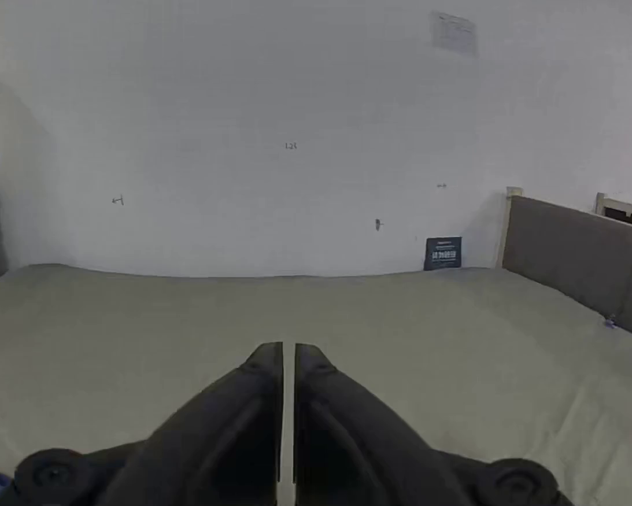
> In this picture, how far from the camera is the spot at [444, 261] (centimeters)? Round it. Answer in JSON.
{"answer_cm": 135}
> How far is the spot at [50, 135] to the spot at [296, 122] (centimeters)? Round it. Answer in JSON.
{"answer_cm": 98}
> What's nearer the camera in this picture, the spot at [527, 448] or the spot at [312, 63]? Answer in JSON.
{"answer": "spot at [527, 448]"}
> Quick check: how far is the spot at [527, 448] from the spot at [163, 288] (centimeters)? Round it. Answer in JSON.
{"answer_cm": 106}
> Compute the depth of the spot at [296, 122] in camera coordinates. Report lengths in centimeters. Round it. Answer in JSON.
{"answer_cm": 108}
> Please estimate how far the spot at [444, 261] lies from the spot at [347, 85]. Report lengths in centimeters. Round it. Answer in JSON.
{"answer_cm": 82}
